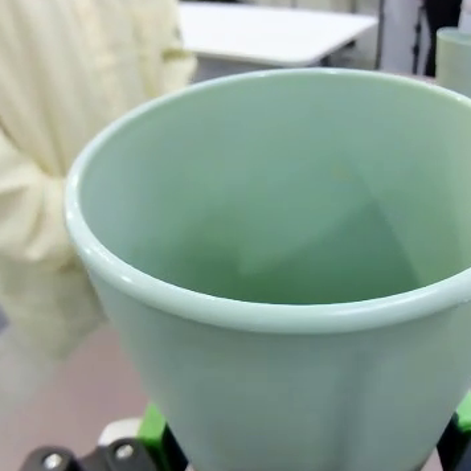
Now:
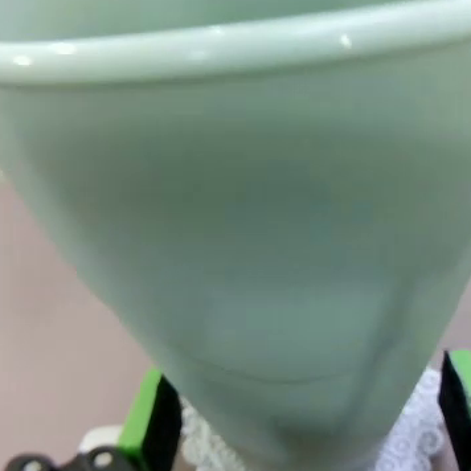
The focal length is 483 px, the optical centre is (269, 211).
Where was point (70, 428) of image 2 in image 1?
out of view
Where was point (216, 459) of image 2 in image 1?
out of view
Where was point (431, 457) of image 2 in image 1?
out of view
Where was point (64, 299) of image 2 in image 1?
hidden
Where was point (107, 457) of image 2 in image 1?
on the gripper
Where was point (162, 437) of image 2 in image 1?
on the gripper
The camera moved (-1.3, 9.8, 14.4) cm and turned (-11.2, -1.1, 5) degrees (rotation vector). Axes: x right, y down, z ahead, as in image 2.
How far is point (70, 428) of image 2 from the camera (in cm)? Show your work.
In image 1: out of view, so can't triangulate
Depth ≈ 16.5 cm
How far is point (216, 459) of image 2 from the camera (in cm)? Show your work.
In image 1: out of view, so can't triangulate
Depth ≈ 15.4 cm
